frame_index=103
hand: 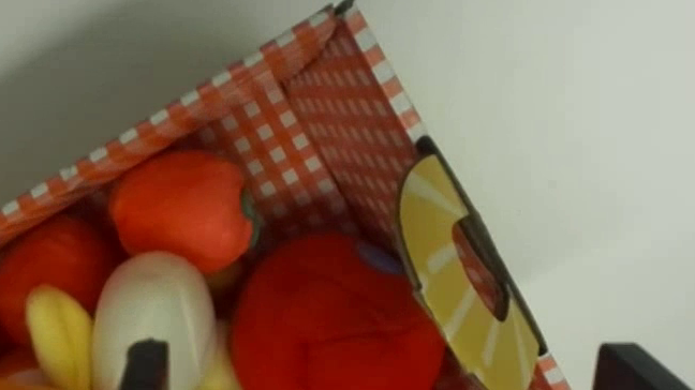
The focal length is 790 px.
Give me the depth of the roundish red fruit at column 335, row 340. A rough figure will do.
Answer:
approx. 0.28 meters
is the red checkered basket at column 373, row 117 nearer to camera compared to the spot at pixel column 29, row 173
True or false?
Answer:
true
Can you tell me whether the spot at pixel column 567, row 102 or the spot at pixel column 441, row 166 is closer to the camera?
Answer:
the spot at pixel column 441, row 166
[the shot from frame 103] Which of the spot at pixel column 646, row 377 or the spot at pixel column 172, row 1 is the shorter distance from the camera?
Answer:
the spot at pixel column 646, row 377
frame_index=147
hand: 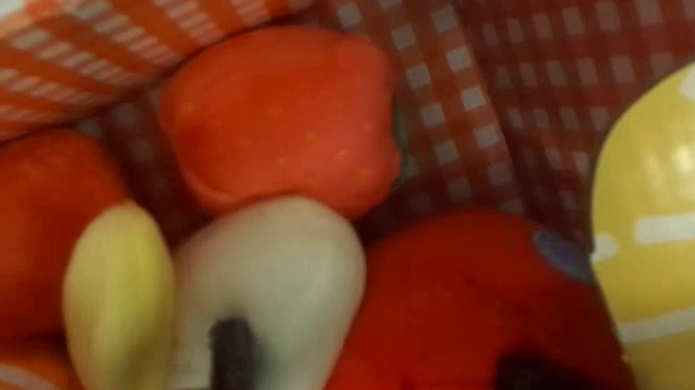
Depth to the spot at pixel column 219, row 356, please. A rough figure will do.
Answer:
approx. 0.14 meters
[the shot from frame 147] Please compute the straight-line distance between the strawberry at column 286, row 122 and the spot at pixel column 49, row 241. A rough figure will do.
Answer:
approx. 0.06 meters
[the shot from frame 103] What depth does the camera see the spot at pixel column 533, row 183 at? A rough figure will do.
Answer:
approx. 0.36 meters
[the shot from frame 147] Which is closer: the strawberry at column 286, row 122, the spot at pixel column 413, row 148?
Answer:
the strawberry at column 286, row 122
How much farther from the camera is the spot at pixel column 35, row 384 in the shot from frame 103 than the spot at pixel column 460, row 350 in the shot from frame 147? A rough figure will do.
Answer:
0.09 meters
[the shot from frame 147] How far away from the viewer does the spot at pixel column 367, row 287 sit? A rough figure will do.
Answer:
approx. 0.19 meters
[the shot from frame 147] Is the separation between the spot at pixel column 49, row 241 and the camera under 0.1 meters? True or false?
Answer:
false
